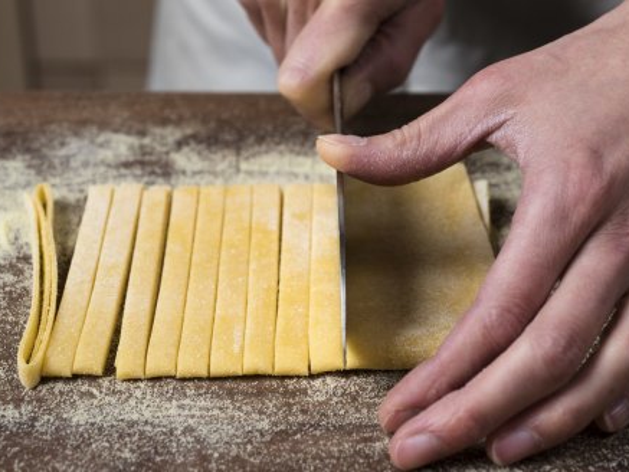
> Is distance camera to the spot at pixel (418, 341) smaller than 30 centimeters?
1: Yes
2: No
2
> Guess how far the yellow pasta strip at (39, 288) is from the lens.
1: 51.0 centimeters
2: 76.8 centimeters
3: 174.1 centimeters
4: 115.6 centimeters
1
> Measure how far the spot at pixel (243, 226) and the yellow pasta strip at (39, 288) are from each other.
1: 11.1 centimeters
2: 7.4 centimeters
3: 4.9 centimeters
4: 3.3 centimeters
2
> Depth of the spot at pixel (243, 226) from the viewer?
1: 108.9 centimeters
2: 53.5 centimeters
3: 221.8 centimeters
2
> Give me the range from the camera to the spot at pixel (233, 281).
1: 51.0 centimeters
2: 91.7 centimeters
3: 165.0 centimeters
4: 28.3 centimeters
1
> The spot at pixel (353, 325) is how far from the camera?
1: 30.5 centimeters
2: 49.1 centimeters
2
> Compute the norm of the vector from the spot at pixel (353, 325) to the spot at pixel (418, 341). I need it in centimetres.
2.2 centimeters
